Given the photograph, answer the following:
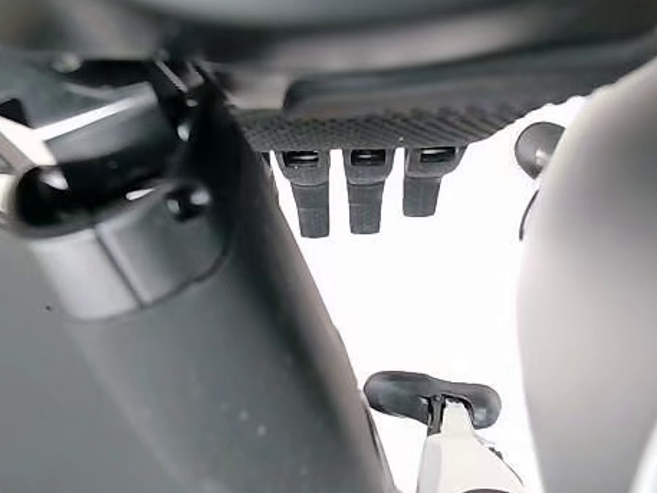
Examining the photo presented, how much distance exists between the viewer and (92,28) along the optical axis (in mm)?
48

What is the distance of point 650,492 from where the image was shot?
0.09 metres

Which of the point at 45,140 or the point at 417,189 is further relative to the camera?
the point at 417,189

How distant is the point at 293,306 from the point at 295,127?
0.103 feet

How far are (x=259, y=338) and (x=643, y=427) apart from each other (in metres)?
0.08

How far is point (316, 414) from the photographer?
77 mm

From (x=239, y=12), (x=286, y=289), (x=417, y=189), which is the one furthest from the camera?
(x=417, y=189)

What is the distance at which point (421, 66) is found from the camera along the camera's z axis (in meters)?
0.06

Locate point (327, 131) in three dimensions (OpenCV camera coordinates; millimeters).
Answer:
(-1, -23, 88)

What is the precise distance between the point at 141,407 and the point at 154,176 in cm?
3.4

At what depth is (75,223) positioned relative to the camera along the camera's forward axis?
0.174 ft

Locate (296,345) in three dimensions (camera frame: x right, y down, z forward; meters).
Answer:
(-0.005, 0.017, 0.072)

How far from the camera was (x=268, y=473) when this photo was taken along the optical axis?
0.07 meters

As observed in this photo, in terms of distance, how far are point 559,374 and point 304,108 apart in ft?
0.29

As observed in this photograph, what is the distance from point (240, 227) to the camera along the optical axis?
0.202 feet

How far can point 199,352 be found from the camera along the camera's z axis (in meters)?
0.06

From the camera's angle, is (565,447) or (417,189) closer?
(565,447)

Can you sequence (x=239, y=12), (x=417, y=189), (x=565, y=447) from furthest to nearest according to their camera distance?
(x=417, y=189) → (x=565, y=447) → (x=239, y=12)

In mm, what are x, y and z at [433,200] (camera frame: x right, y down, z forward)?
(36, -16, 153)

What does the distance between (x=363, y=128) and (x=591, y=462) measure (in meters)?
0.09

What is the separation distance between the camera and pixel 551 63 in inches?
2.28

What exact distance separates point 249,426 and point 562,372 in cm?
7.9
